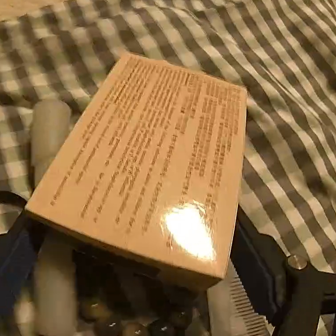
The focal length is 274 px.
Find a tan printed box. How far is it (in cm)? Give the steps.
Position in the image: (151, 161)
Opposite edges: (74, 126), (237, 197)
Size in the image = sqrt((237 - 74)^2 + (197 - 126)^2) = 178 px
Real size: about 6.8 cm
Distance = focal length * real size / size in the image = 274 * 6.8 / 178 = 10.5 cm
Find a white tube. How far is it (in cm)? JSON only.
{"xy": [53, 285], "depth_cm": 10.1}
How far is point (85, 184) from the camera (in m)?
0.092
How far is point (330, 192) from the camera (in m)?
0.127
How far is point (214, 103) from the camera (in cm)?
12.0
